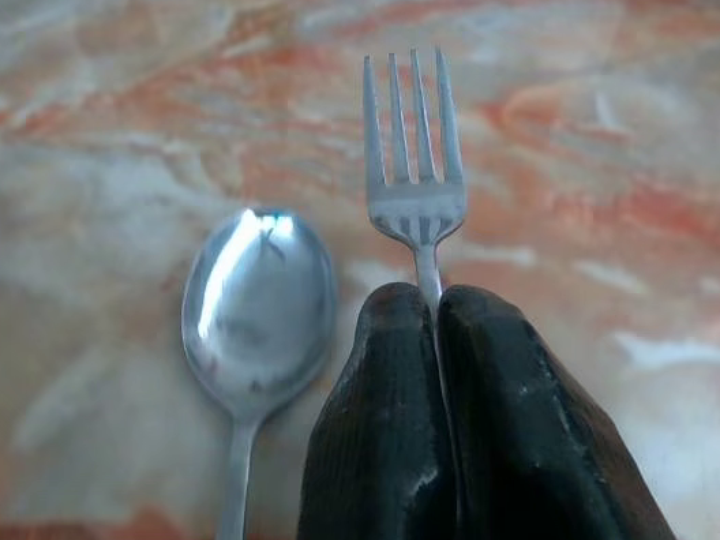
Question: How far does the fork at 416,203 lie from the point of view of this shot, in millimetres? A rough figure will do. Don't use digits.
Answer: one hundred thirty-five millimetres

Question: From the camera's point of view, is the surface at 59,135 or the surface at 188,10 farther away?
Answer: the surface at 188,10

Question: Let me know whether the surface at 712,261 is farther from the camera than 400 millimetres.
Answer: no

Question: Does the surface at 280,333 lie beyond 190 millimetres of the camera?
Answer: no

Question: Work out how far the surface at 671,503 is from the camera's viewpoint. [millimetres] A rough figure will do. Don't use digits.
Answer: one hundred twenty-two millimetres

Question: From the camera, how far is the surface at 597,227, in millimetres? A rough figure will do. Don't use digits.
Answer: one hundred eighty-seven millimetres

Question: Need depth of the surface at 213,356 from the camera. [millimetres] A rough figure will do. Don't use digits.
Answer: one hundred thirty-seven millimetres

